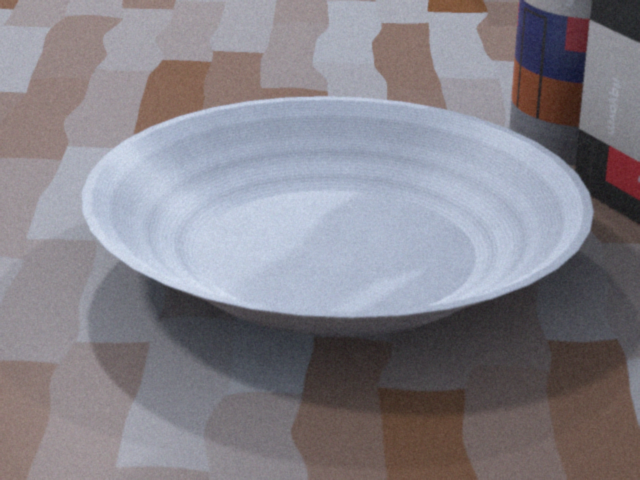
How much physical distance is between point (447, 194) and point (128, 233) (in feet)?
0.373

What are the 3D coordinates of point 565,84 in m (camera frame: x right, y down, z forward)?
(0.086, -0.055, 0.598)

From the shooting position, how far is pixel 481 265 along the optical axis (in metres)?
0.529

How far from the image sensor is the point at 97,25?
2.396ft

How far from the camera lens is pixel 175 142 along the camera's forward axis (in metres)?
0.571

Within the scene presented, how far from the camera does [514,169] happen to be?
1.844 feet

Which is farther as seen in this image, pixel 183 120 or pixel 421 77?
pixel 421 77

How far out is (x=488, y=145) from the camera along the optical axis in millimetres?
574

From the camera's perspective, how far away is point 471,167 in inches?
22.52

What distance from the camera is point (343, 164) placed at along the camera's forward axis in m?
0.585

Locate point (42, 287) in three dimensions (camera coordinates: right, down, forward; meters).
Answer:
(-0.085, 0.014, 0.521)

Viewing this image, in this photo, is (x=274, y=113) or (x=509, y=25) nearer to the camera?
(x=274, y=113)

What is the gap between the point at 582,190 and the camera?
0.534 m

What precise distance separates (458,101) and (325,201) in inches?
4.47

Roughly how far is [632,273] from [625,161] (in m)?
0.047

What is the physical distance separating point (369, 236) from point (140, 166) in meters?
0.078

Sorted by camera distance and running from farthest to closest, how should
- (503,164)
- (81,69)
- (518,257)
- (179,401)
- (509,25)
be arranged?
1. (509,25)
2. (81,69)
3. (503,164)
4. (518,257)
5. (179,401)

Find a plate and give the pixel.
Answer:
(337, 211)
